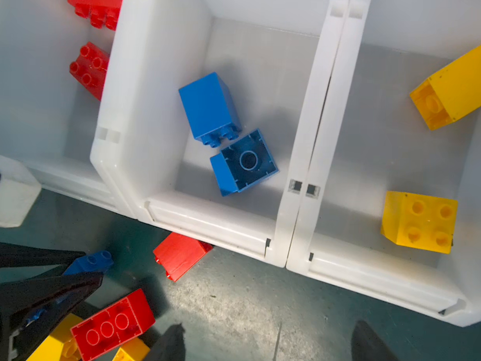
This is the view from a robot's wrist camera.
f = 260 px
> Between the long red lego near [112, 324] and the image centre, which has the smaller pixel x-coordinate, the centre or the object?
The object.
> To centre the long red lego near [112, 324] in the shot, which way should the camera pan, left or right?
Left.
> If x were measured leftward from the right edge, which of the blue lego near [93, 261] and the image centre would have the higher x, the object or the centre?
The object.
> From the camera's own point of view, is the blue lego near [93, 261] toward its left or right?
Left.
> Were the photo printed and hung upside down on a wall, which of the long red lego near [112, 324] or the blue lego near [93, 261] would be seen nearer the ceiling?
The long red lego.
